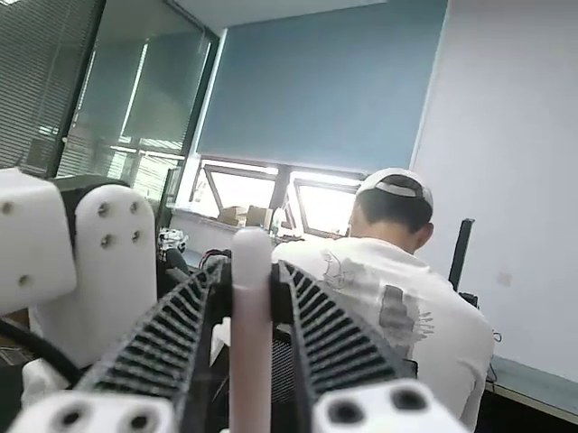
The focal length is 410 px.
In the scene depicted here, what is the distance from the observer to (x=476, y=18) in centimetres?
234.2

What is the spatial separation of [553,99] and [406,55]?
0.909 metres

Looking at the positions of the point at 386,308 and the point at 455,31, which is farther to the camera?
the point at 455,31

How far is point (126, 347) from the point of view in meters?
0.091

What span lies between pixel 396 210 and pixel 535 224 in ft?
4.754

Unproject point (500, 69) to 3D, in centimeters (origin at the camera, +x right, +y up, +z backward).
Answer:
(108.8, 78.7, -218.7)

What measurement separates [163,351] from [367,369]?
4.6cm

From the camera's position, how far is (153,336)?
0.097 m

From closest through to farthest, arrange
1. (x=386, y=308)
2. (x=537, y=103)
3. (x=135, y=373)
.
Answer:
(x=135, y=373), (x=386, y=308), (x=537, y=103)

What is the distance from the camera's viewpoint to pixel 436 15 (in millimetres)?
2504

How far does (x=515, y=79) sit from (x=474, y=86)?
200 millimetres

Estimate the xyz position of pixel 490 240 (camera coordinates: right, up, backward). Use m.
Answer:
(0.957, -0.116, -2.021)

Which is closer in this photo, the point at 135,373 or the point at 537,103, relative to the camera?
the point at 135,373

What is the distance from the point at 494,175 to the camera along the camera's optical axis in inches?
81.98

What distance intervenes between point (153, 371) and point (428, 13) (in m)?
2.903

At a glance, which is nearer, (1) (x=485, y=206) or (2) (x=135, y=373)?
(2) (x=135, y=373)

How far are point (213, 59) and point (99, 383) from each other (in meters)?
4.049

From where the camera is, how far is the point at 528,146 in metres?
2.019

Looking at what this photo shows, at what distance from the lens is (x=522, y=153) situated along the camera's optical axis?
6.657ft

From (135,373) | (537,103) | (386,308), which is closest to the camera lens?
(135,373)

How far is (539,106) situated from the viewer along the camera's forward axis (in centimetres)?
203.4

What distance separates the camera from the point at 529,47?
213.1 cm

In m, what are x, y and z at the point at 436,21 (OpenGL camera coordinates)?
(0.850, 1.196, -2.495)
